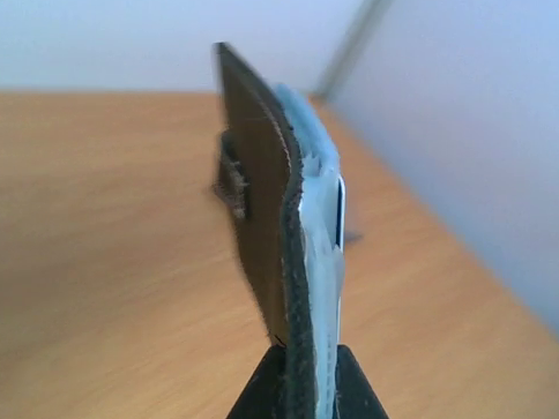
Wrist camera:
The range from the camera to the spot at pixel 90,126 is 56 cm.
Comparing the spot at pixel 541,274 with the spot at pixel 416,403, the nearer to the camera is the spot at pixel 416,403.
Seen from the camera, the spot at pixel 188,226 lies at a depth of 51 cm.
The spot at pixel 489,207 and the spot at pixel 188,226 are 52 cm apart.
The segment joining the spot at pixel 90,126 and the spot at pixel 416,403 has a length of 49 cm.
